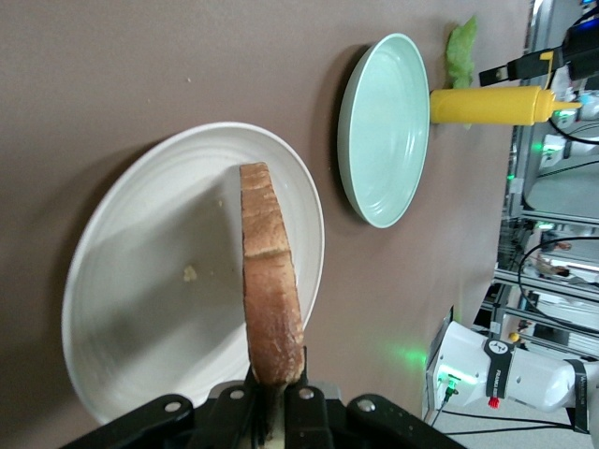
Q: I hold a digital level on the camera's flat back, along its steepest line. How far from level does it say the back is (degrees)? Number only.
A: 54
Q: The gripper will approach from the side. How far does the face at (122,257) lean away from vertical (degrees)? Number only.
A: 80
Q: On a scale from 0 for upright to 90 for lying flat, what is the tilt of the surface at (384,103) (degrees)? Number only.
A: 86
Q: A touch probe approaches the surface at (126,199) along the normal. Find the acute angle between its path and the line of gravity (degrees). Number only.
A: 35
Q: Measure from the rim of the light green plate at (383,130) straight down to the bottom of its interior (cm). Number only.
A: 2
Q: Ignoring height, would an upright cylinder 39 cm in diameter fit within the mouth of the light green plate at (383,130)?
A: Nope
